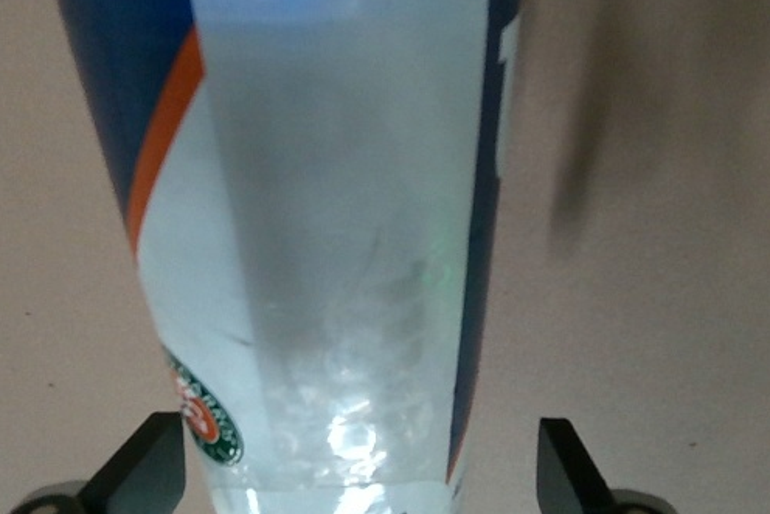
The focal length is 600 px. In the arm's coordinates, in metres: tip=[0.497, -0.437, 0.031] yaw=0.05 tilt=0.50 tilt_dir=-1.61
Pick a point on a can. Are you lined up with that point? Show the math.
Can: pixel (292, 16)
Where the gripper would land: (361, 453)
Gap right in the picture ≈ 0.001 m
Gap up in the picture ≈ 0.124 m
Picture right, in the arm's axes = (cos(yaw), sin(yaw)) = (cos(0.05), sin(0.05)) = (0.999, 0.050)
Picture up, in the arm's axes = (-sin(yaw), cos(yaw)) = (-0.050, 0.999)
Move = gap right * picture right + gap up * picture up = 0.001 * (0.999, 0.050) + 0.124 * (-0.050, 0.999) = (-0.005, 0.124) m
Goal = tip + move = (0.497, -0.437) + (-0.005, 0.124) = (0.492, -0.313) m
Distance to move = sqrt((-0.005)^2 + 0.124^2) = 0.124 m
Lined up (within 0.02 m)? 0.124 >= 0.02, so no
